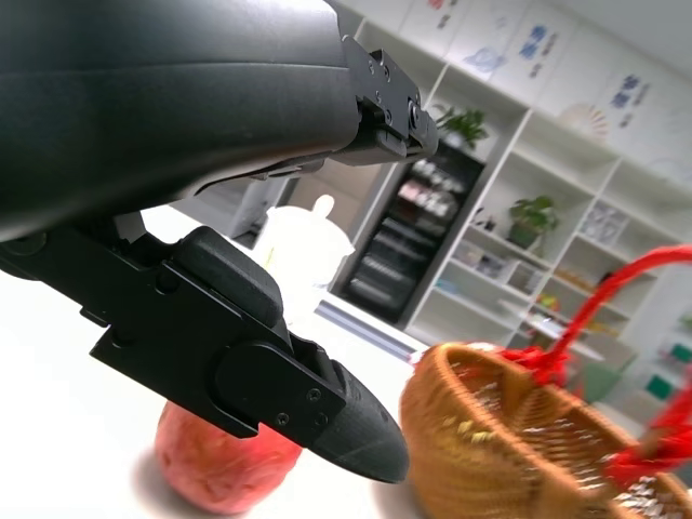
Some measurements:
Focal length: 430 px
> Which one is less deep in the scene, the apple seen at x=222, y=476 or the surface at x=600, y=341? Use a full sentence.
Of the apple seen at x=222, y=476 and the surface at x=600, y=341, nearest the camera position is the apple seen at x=222, y=476.
